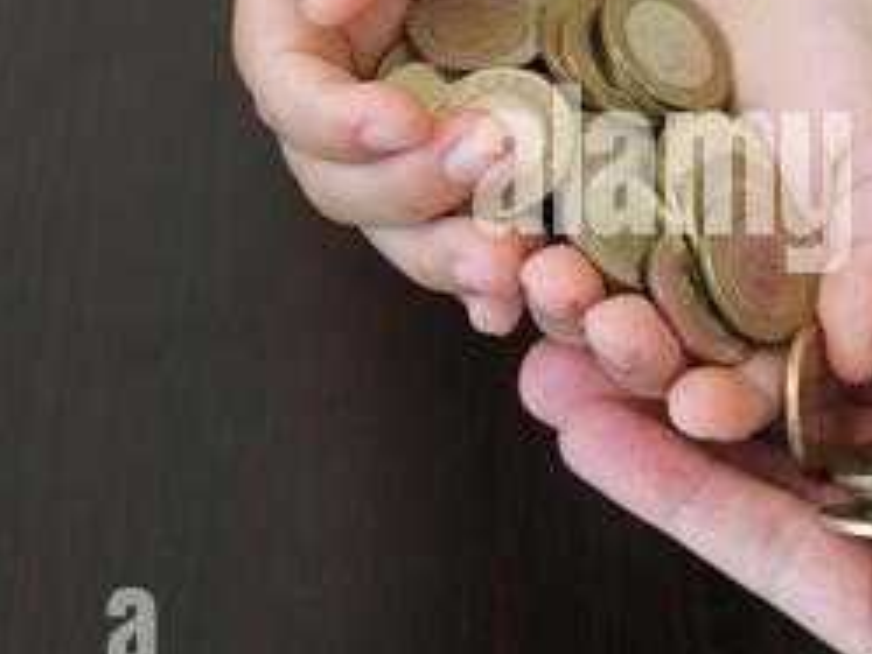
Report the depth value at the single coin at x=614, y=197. approx. 51 cm
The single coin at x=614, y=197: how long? approx. 3 cm
